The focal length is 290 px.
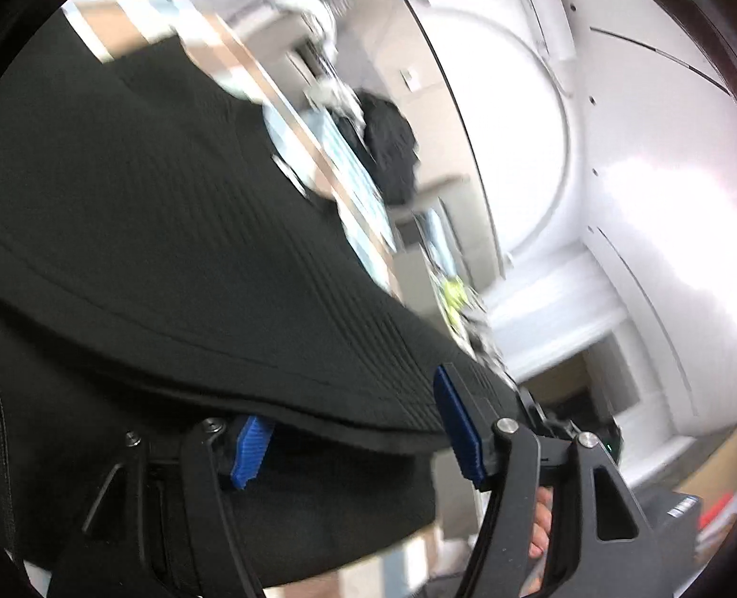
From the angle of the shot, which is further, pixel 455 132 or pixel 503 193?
pixel 503 193

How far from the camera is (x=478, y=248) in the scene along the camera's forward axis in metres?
3.850

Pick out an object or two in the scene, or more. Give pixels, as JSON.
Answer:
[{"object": "black ribbed garment", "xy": [170, 259]}]

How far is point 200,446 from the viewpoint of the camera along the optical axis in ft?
0.200

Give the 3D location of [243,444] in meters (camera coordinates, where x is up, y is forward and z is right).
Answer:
(-0.040, 0.069, -0.034)

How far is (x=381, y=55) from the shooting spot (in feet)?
6.578

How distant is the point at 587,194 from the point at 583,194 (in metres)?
0.088

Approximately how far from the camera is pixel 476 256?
3937 mm

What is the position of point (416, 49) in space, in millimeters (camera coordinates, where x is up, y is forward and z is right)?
(2315, 2008, 470)

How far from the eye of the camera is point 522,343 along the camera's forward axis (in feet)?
12.366

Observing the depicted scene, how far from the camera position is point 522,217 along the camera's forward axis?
3.652m

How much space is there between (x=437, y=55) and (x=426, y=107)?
609 millimetres

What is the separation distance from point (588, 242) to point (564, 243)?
0.456m

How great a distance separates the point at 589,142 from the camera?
2.861 meters

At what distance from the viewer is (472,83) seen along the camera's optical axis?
2.338 m

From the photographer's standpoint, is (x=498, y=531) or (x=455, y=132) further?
(x=455, y=132)

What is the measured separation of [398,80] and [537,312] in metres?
3.536

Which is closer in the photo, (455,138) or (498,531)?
(498,531)
